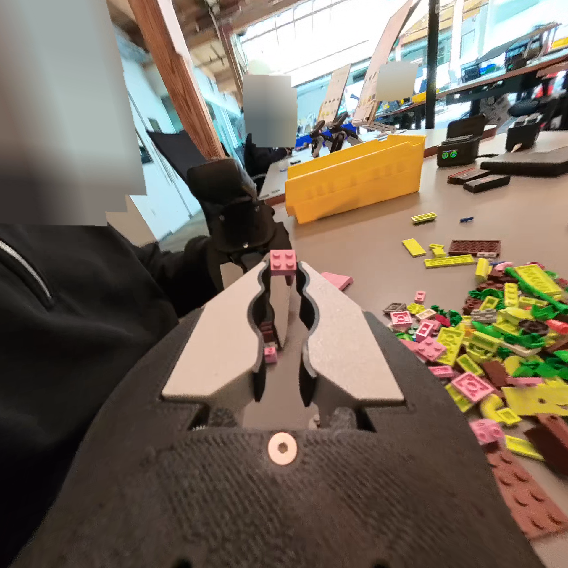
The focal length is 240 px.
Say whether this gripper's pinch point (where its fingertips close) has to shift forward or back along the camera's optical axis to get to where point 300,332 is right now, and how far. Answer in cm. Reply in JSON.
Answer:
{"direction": "forward", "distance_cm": 11.0}

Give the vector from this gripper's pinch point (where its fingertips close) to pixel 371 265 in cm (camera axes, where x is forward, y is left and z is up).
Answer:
(17.5, -12.0, 1.1)

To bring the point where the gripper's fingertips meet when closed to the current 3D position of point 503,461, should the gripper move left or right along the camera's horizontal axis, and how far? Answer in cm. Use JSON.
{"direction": "right", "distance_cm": 11.8}

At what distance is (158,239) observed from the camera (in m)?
4.06

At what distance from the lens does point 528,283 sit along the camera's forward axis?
8.27 inches

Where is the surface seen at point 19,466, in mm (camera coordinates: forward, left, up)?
(159, 177, -121)

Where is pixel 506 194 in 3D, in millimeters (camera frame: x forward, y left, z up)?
(379, -353, 142)

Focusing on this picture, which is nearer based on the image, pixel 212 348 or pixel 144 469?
pixel 144 469

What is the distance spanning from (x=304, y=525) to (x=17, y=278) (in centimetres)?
27.7

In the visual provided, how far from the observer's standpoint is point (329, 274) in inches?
12.79

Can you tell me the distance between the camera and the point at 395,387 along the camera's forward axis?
2.61 inches

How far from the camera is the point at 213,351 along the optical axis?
7.6 centimetres

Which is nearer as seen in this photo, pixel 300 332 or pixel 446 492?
pixel 446 492

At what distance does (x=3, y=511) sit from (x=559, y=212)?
596mm

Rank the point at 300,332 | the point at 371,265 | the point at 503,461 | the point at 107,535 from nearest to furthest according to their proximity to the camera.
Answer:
the point at 107,535, the point at 503,461, the point at 300,332, the point at 371,265

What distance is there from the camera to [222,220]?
0.869 feet

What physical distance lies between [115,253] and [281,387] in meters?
0.28

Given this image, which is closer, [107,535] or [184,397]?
[107,535]

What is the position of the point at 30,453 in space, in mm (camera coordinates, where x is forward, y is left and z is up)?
(164, 175, -117)

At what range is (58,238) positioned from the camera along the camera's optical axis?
0.838 feet

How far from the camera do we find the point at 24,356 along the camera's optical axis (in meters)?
0.18

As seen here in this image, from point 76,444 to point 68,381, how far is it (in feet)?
0.16

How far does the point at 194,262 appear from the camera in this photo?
375 millimetres

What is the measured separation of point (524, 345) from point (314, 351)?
180 mm

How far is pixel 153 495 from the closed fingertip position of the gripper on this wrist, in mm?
124

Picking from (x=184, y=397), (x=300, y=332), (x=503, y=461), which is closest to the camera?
(x=184, y=397)

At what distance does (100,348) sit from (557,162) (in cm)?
67.3
